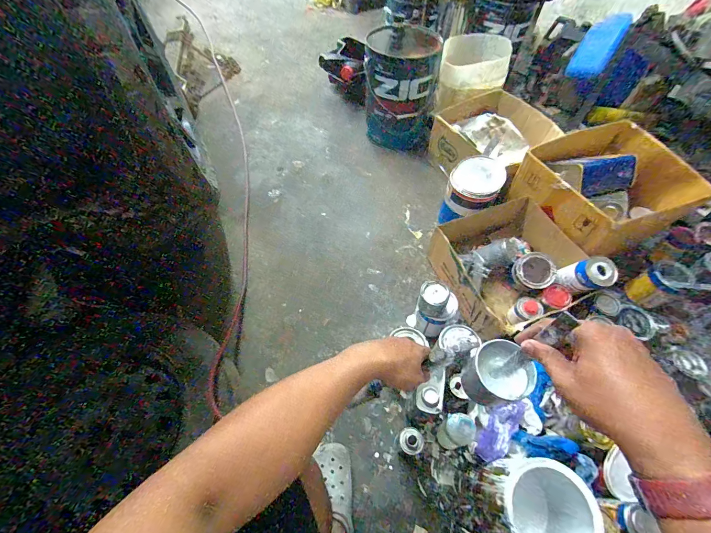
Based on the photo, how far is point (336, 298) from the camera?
1.02m

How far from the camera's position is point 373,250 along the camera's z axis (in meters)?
1.13

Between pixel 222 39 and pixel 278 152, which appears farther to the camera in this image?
pixel 222 39

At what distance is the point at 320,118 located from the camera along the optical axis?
1582 millimetres

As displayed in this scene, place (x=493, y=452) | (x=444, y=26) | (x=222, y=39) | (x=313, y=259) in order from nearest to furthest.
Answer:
(x=493, y=452) → (x=313, y=259) → (x=444, y=26) → (x=222, y=39)

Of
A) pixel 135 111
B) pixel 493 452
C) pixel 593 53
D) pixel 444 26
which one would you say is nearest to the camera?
pixel 135 111

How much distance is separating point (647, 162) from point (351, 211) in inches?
37.22

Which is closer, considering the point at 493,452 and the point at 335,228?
the point at 493,452

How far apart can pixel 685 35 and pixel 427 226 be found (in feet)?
3.28

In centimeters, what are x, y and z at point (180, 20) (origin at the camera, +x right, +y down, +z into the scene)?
(-113.0, -159.4, 205.8)

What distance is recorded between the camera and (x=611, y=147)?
3.338 ft

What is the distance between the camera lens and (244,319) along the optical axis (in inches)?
38.42

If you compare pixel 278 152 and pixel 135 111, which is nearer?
pixel 135 111

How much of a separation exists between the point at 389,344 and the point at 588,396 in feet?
0.77

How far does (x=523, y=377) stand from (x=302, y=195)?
1.05 meters

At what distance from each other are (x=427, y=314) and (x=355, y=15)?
2276mm

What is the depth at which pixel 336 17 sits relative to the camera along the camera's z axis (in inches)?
85.85

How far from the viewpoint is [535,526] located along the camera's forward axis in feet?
2.33

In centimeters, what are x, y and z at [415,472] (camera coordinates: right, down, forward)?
(14.7, 50.0, 77.3)

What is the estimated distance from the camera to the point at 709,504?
0.20 meters

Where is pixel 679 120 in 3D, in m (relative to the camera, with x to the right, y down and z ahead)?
(1.164, -0.524, 1.143)

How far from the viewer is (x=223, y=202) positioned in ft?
3.96

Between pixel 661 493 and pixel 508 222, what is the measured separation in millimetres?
976
